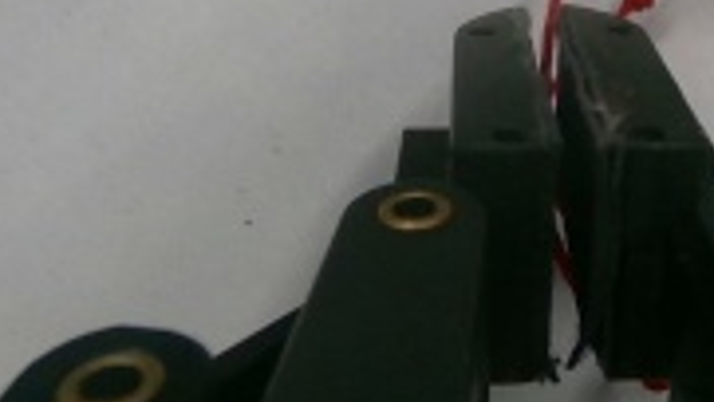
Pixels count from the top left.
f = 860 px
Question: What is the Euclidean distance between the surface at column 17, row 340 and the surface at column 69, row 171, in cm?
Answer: 2.3cm.

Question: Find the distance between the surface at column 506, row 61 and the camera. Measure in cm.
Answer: 9.6cm.

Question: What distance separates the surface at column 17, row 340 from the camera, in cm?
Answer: 11.7cm.

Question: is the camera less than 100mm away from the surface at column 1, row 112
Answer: No.

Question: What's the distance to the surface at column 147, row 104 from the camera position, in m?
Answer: 0.127m.

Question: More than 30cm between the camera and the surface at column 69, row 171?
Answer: No.

